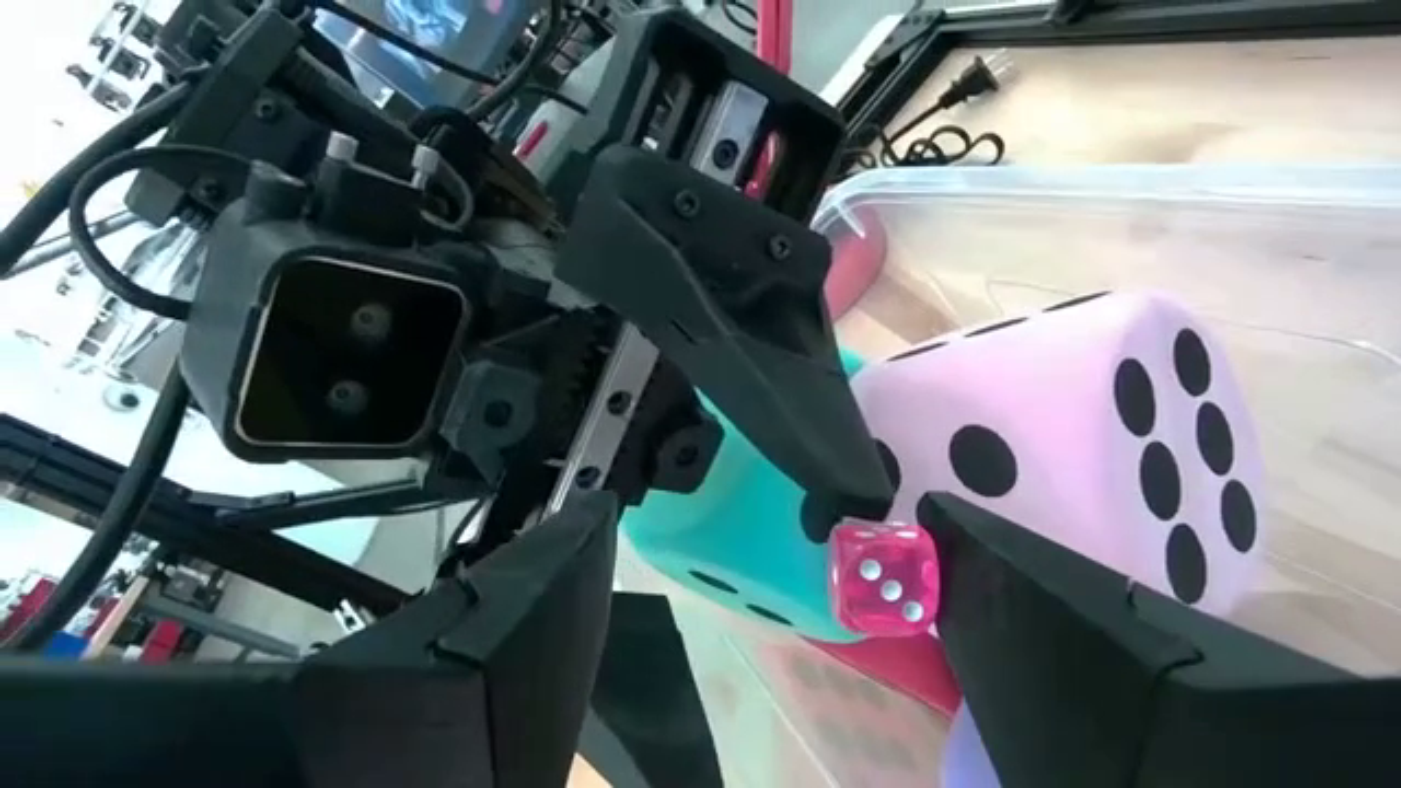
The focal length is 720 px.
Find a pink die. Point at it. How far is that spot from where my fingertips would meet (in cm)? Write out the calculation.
Where the fingertips would meet: pixel (770, 517), depth ≈ 10.9 cm
Pink die: pixel (883, 554), depth ≈ 9.9 cm
Forward = object depth - fingertip depth = 9.9 - 10.9 = -1.0 cm
Right of the fingertips ≈ 1.5 cm
Down from the fingertips ≈ 0.4 cm
Straight-line distance = sqrt(forward^2 + right^2 + down^2) = sqrt((-1.0)^2 + 1.5^2 + 0.4^2) = 1.8 cm
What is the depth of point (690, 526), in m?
0.210
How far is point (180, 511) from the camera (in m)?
0.588
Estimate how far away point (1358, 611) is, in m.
0.217
